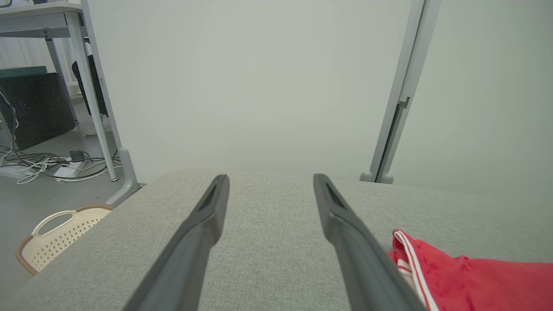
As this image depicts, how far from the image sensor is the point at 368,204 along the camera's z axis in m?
0.358

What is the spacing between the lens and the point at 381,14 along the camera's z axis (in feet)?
1.829

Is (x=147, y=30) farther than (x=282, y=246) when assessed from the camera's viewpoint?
Yes

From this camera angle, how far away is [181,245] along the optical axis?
0.066 meters

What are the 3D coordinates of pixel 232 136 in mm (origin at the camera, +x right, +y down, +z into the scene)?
(-162, -106, 767)

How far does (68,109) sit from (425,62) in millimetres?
1881

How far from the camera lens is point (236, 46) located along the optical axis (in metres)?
0.638

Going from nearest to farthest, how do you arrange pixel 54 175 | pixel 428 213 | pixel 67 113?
pixel 428 213 < pixel 54 175 < pixel 67 113

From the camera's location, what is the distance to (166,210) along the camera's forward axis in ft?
1.092

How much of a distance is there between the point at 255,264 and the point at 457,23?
0.770m

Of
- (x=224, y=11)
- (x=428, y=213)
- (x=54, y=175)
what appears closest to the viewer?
(x=428, y=213)

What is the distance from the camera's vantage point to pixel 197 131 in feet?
2.549

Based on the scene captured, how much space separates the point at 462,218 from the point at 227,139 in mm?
678

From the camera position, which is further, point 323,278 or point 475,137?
point 475,137

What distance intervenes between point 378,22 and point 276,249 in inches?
25.59

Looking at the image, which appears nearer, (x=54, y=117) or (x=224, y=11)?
(x=224, y=11)

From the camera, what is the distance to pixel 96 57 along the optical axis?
67.7cm

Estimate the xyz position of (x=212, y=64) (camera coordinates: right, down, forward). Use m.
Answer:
(-0.206, -0.323, 0.669)

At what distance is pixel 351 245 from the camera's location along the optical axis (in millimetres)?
68

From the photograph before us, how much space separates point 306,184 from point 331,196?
33.4 cm

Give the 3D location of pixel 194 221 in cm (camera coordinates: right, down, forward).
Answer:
(-2.9, 2.0, 7.5)

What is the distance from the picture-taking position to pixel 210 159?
0.821m

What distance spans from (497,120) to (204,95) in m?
0.941
